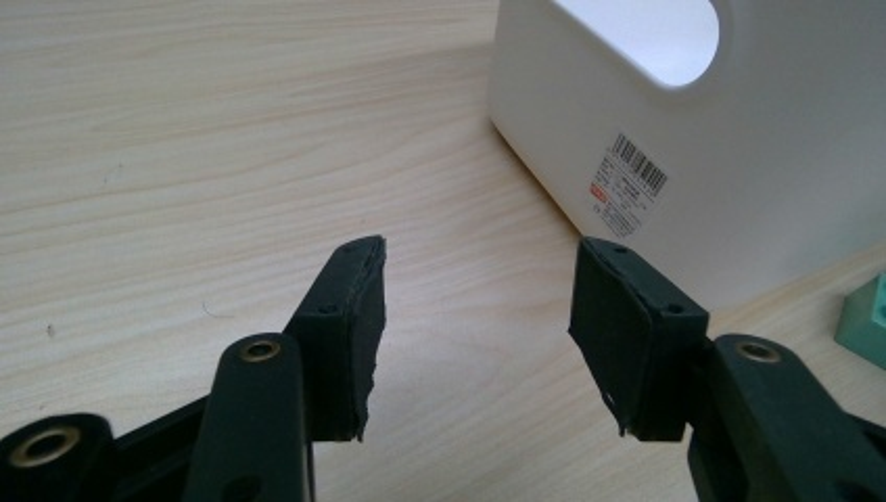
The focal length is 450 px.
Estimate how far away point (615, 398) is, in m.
0.085
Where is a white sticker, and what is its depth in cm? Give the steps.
Position in the image: (630, 183)
Opposite edges: (601, 167), (650, 212)
Apparent size = sqrt((650 - 601)^2 + (212 - 167)^2) = 67 px
True size: about 2.5 cm
Depth = focal length * true size / apparent size = 450 * 2.5 / 67 = 16.8 cm
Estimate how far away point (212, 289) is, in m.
0.177
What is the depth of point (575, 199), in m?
0.193
